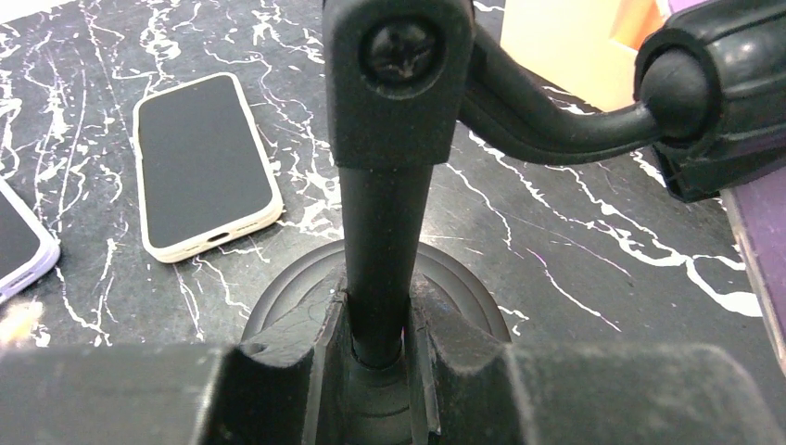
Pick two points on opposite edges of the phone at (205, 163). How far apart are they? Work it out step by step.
Real size ≈ 7.8 cm
Edges: (138, 186), (263, 144)
Size in the image = √((263 − 138)² + (186 − 144)²) = 132 px
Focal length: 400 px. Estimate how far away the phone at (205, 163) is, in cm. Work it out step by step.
Distance = focal length × real size / size in the image = 400 × 7.8 / 132 = 23.6 cm
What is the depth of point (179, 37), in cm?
36.2
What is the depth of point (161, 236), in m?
0.21
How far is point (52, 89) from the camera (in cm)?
32.9
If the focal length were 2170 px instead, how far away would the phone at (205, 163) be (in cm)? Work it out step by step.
Distance = focal length × real size / size in the image = 2170 × 7.8 / 132 = 128.2 cm
